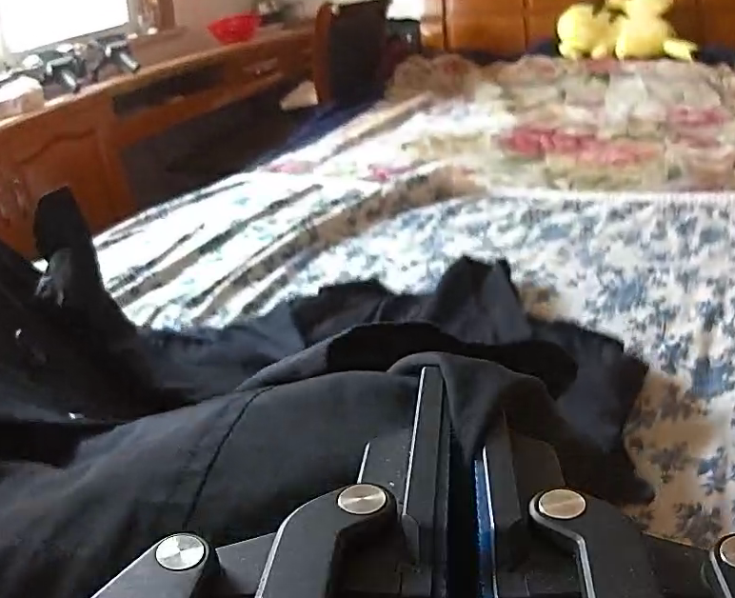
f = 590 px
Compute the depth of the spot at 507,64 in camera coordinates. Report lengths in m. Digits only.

1.748

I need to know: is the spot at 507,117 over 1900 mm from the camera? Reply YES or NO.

NO

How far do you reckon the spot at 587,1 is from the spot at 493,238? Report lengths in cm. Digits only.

142.7

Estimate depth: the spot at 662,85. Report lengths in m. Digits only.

1.414

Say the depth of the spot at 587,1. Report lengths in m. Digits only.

1.730

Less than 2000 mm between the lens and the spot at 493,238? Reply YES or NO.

YES

